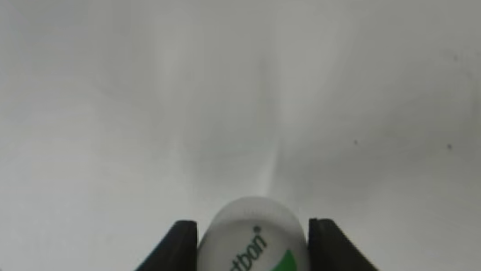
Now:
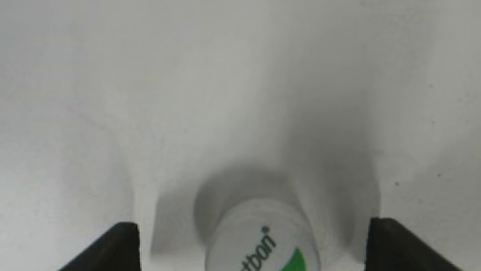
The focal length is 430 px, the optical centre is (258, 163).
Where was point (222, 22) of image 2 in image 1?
[215, 22]
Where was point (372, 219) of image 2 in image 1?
on the gripper
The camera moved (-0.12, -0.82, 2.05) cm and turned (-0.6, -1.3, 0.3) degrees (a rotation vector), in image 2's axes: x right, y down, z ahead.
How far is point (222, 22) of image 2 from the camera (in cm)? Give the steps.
Same point in image 1: (215, 22)
Lens distortion: small
With the camera's turn undone = (215, 22) rotated by (0.6, 1.3, -0.3) degrees = (224, 17)
Shift in y = 17 − 22 = -5 px, too small to triangulate
Depth by eye ≈ 10.9 cm
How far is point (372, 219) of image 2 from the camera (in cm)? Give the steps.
Same point in image 1: it moves with the camera, so can't triangulate
Depth by eye ≈ 11.8 cm
